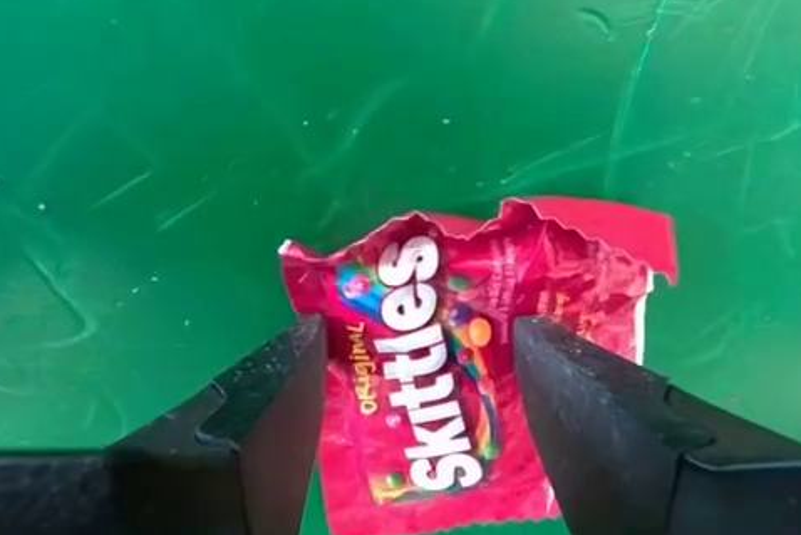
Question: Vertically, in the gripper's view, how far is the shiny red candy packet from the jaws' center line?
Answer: 0.5 in up

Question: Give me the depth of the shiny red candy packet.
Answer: 3.8 in

